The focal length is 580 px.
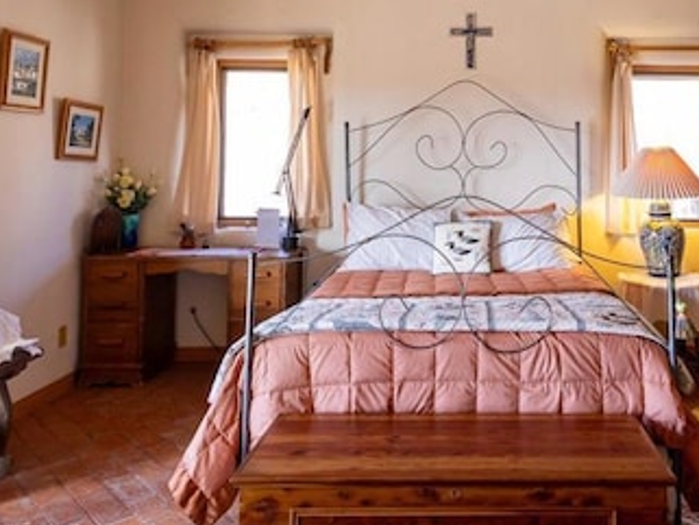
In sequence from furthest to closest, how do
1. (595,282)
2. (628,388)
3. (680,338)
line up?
(680,338), (595,282), (628,388)

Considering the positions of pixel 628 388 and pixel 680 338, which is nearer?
pixel 628 388

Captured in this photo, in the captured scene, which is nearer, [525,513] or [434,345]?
[525,513]

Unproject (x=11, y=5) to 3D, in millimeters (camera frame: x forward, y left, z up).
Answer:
(3445, 1729, 1380)

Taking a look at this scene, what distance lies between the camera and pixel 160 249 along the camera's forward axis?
4.33 meters

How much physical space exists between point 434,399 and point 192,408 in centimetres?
194

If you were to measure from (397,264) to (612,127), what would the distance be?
1838 mm

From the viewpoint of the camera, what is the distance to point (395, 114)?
4.09 meters

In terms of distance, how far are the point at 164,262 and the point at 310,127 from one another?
4.20 ft

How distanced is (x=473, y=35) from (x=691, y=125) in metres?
1.70

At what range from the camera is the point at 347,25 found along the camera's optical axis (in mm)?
4106

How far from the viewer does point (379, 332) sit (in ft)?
7.00

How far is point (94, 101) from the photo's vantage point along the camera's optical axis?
13.7 ft

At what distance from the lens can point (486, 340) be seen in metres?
2.05

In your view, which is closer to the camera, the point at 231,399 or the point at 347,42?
the point at 231,399

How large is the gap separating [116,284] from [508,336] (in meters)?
2.73

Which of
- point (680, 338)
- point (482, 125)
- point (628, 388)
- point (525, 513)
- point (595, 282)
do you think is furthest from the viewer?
point (482, 125)

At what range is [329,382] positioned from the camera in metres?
2.12

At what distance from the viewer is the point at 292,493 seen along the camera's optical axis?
1.67 meters

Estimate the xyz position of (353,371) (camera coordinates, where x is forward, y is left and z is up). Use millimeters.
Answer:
(2101, -38, -373)

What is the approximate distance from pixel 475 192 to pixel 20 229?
8.84 ft

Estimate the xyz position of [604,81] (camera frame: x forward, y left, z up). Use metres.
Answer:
(3.78, -1.81, 1.28)

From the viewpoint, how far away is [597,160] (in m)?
3.84
